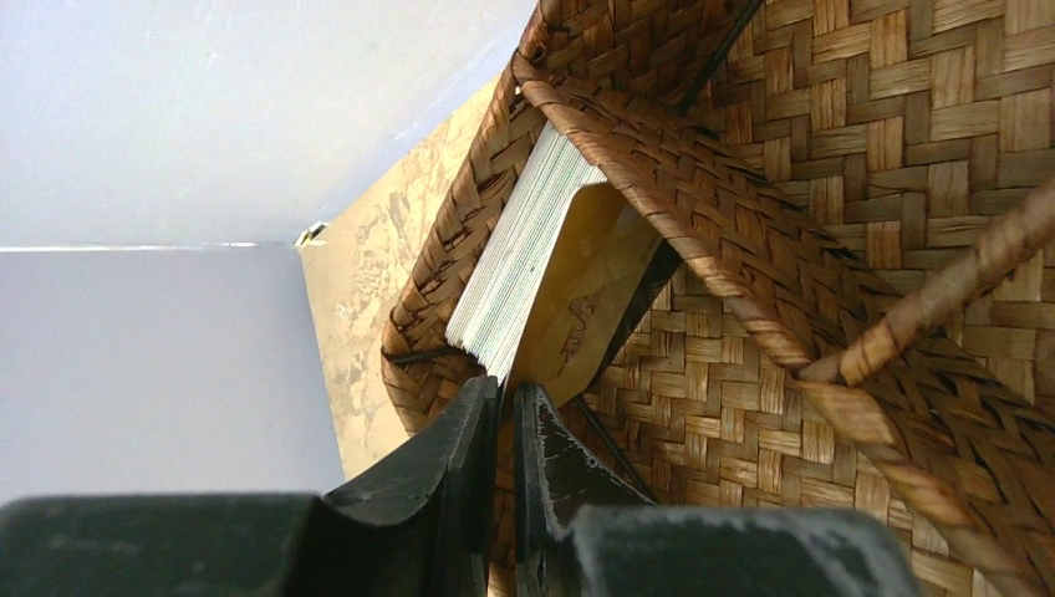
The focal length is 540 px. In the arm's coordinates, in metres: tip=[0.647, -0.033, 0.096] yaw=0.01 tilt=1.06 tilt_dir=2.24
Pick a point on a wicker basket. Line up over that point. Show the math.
Wicker basket: pixel (866, 121)
Spot straight below the gripper: (652, 359)
Error right in the picture ≈ 0.066 m
Error up in the picture ≈ 0.072 m
Picture right, in the arm's axes = (cos(yaw), sin(yaw)) = (cos(0.01), sin(0.01)) = (1.000, 0.010)
Picture up, in the arm's axes = (-sin(yaw), cos(yaw)) = (-0.010, 1.000)
Move = error right × picture right + error up × picture up = 0.066 × (1.000, 0.010) + 0.072 × (-0.010, 1.000) = (0.065, 0.073) m
Target = tip + move = (0.647, -0.033) + (0.065, 0.073) = (0.712, 0.040) m
Distance to move = √(0.065² + 0.073²) = 0.098 m
Lined up to begin with (within 0.02 m)? 0.098 ≥ 0.02, so no
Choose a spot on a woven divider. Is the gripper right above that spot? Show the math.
Woven divider: pixel (778, 453)
Spot straight below the gripper: (652, 359)
Error right in the picture ≈ 0.045 m
Error up in the picture ≈ -0.023 m
Picture right, in the arm's axes = (cos(yaw), sin(yaw)) = (cos(0.01), sin(0.01)) = (1.000, 0.010)
Picture up, in the arm's axes = (-sin(yaw), cos(yaw)) = (-0.010, 1.000)
Move = error right × picture right + error up × picture up = 0.045 × (1.000, 0.010) + (-0.023) × (-0.010, 1.000) = (0.045, -0.023) m
Target = tip + move = (0.647, -0.033) + (0.045, -0.023) = (0.692, -0.056) m
Distance to move = √(0.045² + (-0.023)²) = 0.051 m
Lined up (within 0.02 m)? 0.051 ≥ 0.02, so no
